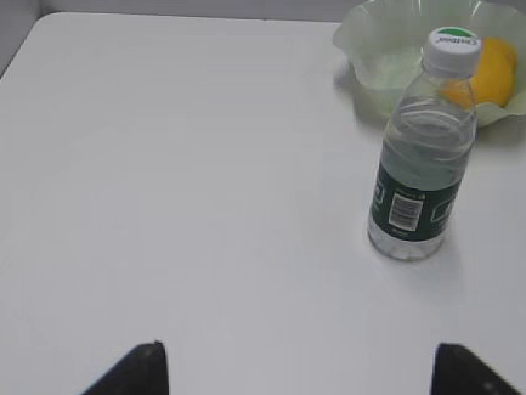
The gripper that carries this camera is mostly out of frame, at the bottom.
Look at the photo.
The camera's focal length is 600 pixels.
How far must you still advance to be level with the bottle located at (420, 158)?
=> About 10.9 in.
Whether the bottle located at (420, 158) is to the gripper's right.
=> yep
